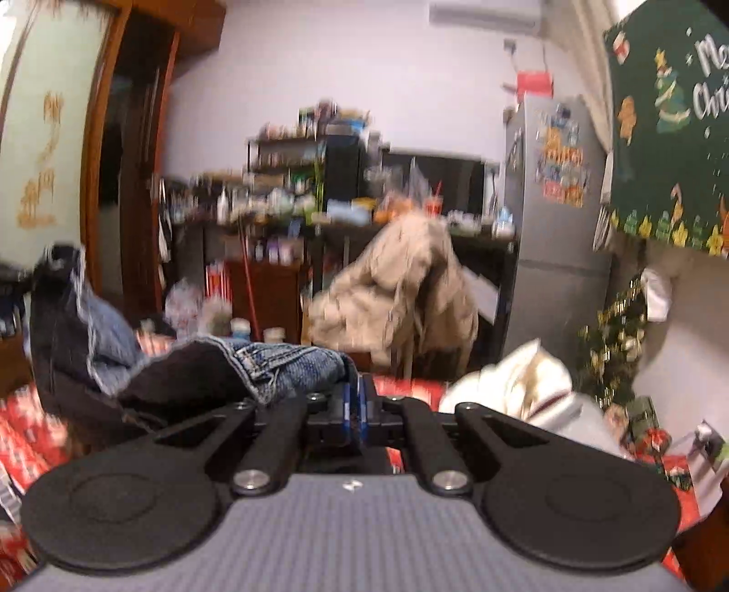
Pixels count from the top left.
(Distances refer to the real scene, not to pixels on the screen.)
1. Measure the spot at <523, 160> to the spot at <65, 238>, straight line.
The distance from the spot at <523, 160> to the spot at <65, 238> is 2.404 meters.
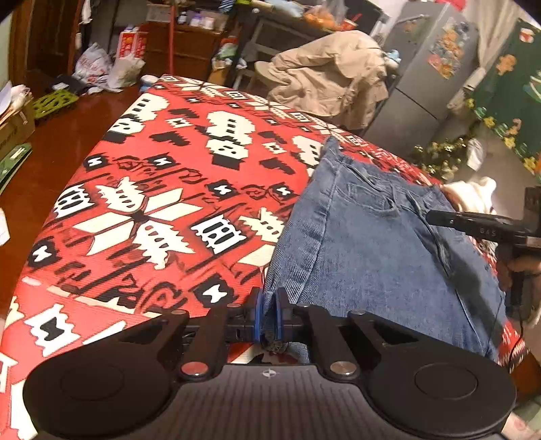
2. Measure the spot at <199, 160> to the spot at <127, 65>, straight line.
The distance from the spot at <199, 160> to the spot at <127, 65> is 1.652 meters.
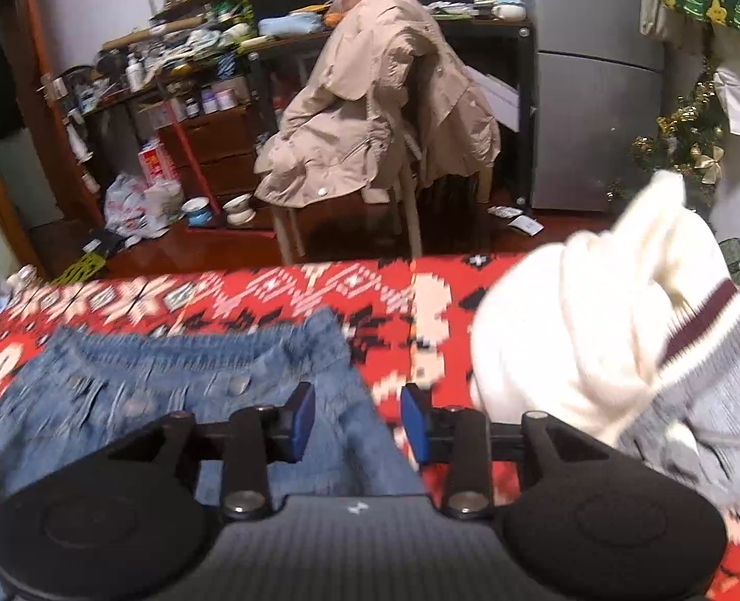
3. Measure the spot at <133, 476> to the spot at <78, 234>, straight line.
The distance from the spot at <133, 476> to the spot at <78, 234> is 2.613 meters.
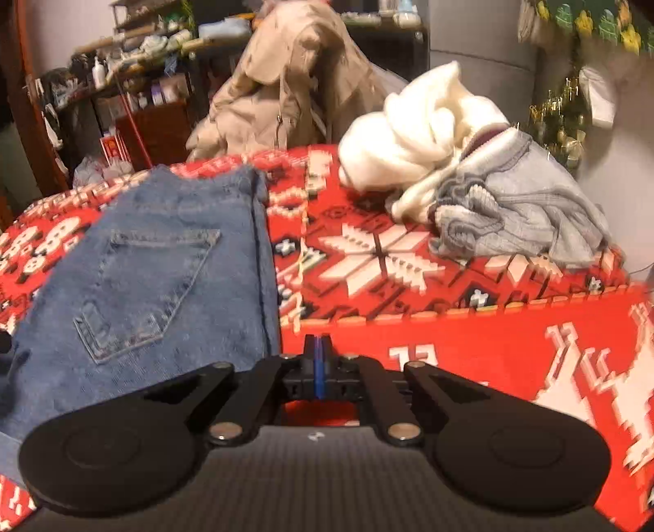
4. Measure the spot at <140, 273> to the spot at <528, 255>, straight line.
The distance from the spot at <140, 273> to the spot at <528, 255> is 0.330 meters.
